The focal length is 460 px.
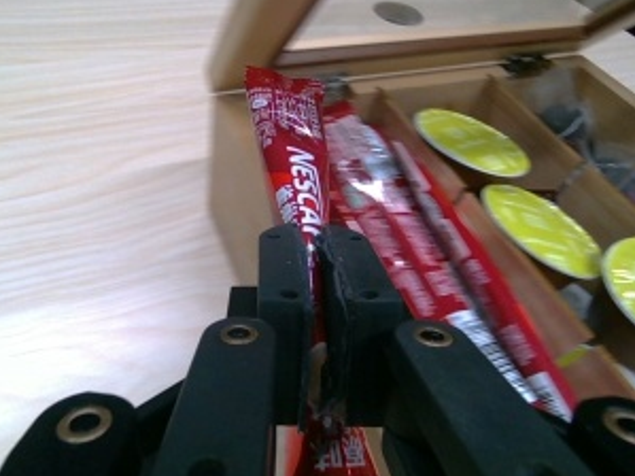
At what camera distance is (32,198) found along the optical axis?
0.233 metres

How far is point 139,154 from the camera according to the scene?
0.884ft

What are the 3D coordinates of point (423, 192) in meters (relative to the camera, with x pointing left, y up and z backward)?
(-0.040, 0.017, -0.180)

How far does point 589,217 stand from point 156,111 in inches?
9.97

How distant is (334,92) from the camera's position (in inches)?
8.45

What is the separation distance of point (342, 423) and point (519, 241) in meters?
0.122

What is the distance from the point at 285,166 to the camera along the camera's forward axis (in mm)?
102

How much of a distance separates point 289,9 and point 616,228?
16.3cm

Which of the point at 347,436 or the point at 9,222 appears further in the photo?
the point at 9,222

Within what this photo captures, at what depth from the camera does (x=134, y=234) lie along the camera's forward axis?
0.232 m

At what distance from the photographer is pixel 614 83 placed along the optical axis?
0.275 m

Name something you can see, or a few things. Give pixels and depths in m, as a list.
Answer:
- red coffee stick [287,145]: 0.107 m

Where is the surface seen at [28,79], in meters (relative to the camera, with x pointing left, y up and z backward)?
(0.195, 0.107, -0.293)

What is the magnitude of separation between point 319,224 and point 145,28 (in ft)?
1.111

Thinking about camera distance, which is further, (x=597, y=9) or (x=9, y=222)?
(x=597, y=9)

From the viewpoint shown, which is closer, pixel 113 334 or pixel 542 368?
pixel 542 368

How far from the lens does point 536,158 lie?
0.772 ft

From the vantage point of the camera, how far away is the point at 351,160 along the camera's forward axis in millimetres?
191
